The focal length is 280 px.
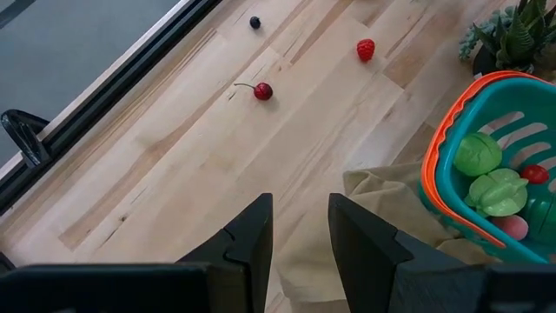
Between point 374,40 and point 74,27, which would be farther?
point 74,27

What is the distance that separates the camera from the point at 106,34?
4.324 feet

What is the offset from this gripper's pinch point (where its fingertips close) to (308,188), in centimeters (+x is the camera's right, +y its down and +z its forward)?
(2.5, 1.6, 23.1)

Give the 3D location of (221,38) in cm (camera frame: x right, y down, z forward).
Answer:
(-7.9, -16.2, 37.8)

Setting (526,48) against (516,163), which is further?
(516,163)

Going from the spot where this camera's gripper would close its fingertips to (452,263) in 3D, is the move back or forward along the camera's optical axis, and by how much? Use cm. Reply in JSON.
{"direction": "back", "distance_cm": 5.0}

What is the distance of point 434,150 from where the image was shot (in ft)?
0.881

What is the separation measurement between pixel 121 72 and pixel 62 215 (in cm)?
18.5

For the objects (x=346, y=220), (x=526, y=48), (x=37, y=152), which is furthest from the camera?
(x=37, y=152)

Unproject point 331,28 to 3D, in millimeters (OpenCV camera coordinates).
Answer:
(71, -180, 386)

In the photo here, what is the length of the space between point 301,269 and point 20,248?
32.2 cm

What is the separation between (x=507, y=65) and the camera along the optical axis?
0.301 m

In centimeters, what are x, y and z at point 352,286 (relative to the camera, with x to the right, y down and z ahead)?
(2.1, 3.7, 8.2)

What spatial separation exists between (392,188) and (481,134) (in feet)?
0.418

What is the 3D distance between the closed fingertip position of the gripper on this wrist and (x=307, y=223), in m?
0.203

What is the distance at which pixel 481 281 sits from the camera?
37mm

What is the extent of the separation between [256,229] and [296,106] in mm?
301

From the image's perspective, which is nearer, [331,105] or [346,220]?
[346,220]

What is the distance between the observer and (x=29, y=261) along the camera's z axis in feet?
1.038

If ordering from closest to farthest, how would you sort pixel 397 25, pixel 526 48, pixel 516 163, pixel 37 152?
pixel 526 48
pixel 37 152
pixel 516 163
pixel 397 25

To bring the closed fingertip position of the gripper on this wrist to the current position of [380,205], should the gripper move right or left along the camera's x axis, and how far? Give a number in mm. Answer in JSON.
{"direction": "right", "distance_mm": 99}

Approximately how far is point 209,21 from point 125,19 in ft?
4.085

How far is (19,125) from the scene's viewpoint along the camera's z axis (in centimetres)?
31.7

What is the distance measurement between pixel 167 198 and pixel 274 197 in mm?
127

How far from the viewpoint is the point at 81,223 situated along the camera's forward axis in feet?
1.068

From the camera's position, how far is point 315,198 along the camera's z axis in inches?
13.32

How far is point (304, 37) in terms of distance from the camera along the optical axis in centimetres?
38.2
